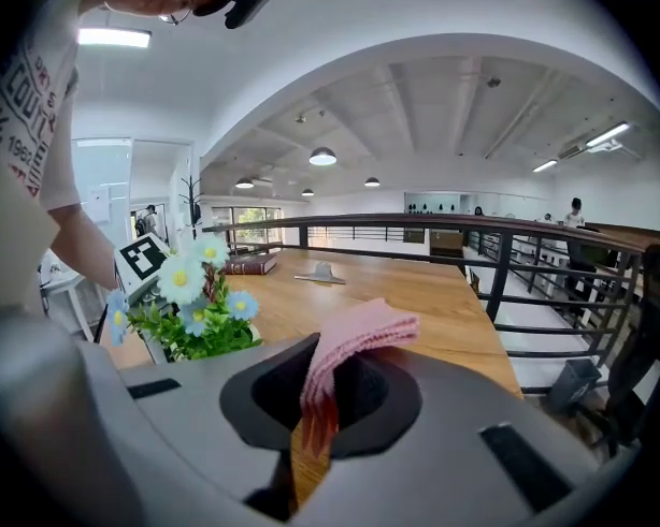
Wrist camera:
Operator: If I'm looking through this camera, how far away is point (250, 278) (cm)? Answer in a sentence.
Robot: The range from the camera to point (250, 278) is 55.0 centimeters.
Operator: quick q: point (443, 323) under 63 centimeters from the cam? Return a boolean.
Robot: true
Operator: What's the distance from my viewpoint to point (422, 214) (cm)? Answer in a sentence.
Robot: The depth of point (422, 214) is 73.2 centimeters.
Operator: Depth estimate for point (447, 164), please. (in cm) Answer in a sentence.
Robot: The camera sees point (447, 164) at a depth of 392.9 centimeters.
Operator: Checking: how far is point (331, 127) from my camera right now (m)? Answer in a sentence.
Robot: Point (331, 127) sits 3.157 meters from the camera.
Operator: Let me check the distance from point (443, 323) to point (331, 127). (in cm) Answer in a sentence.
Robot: The distance from point (443, 323) to point (331, 127) is 442.9 centimeters.
